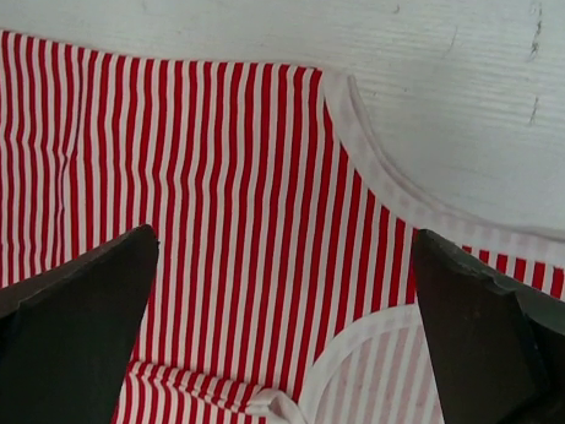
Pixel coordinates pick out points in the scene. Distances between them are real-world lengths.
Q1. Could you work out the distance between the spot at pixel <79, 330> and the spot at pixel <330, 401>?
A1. 23.2 centimetres

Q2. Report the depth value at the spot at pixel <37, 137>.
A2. 31.7 centimetres

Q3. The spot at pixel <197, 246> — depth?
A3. 30.2 centimetres

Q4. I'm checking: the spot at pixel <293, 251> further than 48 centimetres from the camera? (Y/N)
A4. N

